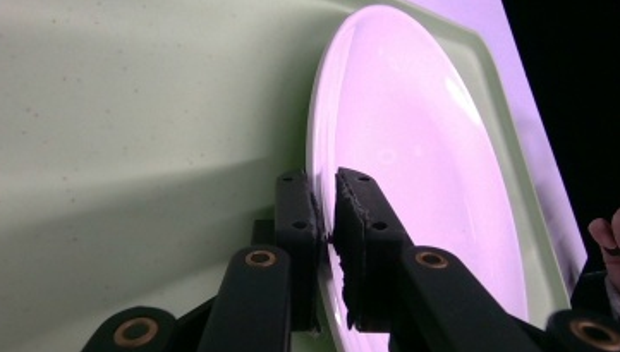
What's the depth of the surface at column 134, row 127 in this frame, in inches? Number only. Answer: 3.8
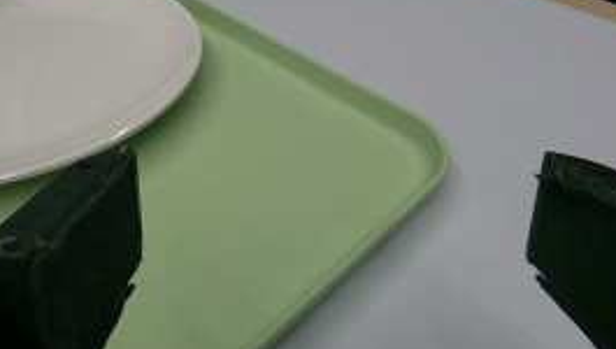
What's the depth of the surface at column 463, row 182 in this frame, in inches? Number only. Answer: 9.5
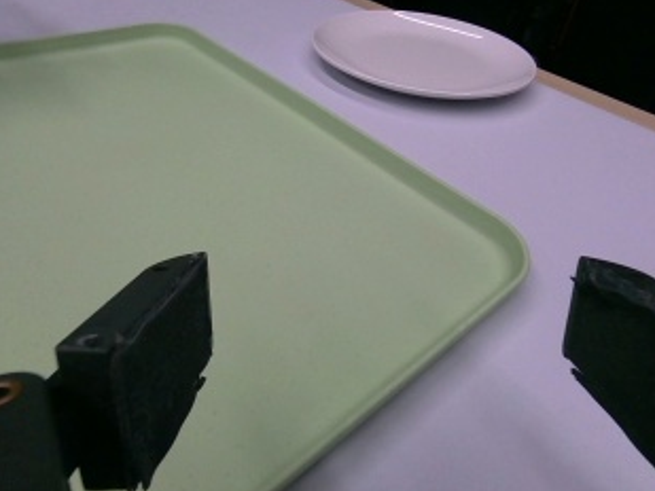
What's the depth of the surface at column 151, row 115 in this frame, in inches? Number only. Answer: 12.2
